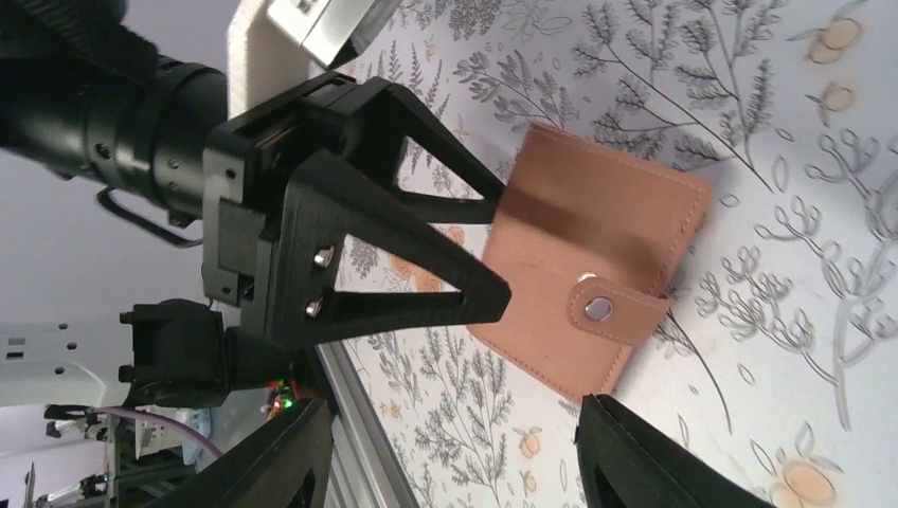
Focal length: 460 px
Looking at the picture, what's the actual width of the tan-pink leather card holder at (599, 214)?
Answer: Around 80 millimeters across.
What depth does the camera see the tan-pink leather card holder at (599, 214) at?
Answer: 180 millimeters, roughly.
